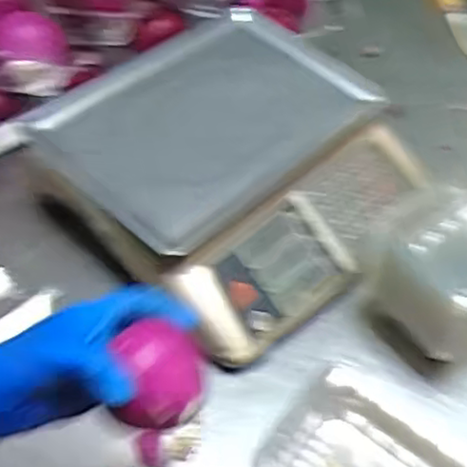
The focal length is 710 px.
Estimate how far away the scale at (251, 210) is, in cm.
76.3
